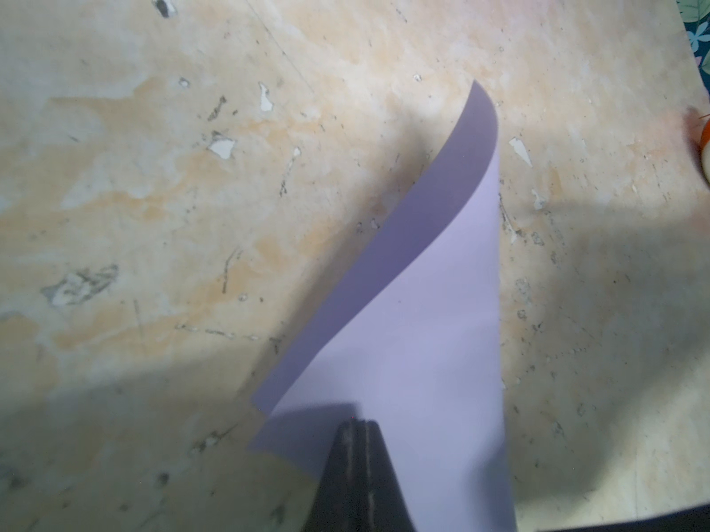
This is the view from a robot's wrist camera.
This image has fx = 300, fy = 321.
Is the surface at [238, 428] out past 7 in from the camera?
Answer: No
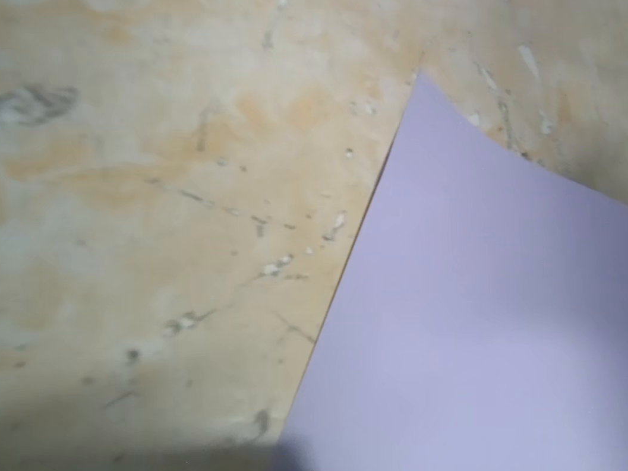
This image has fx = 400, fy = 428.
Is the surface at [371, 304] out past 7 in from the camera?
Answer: No
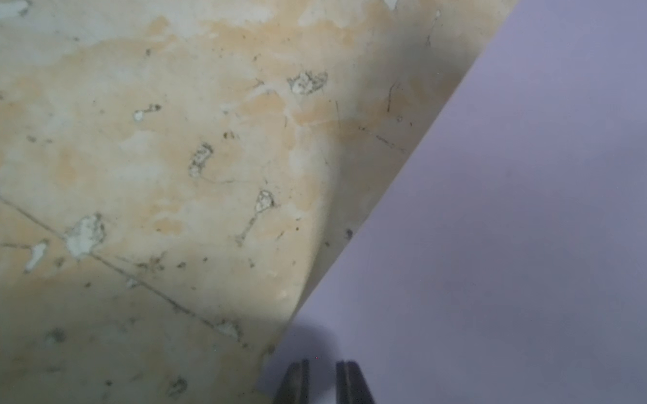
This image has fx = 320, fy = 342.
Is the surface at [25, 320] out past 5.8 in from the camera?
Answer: No
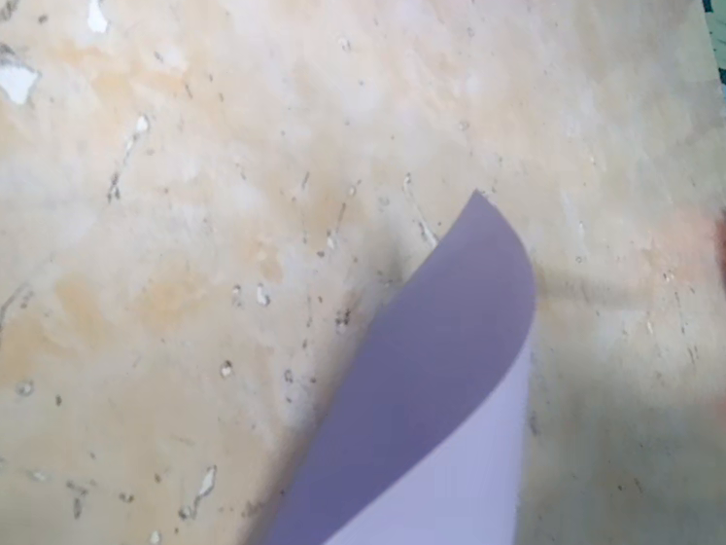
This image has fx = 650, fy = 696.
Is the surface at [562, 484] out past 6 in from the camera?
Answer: Yes
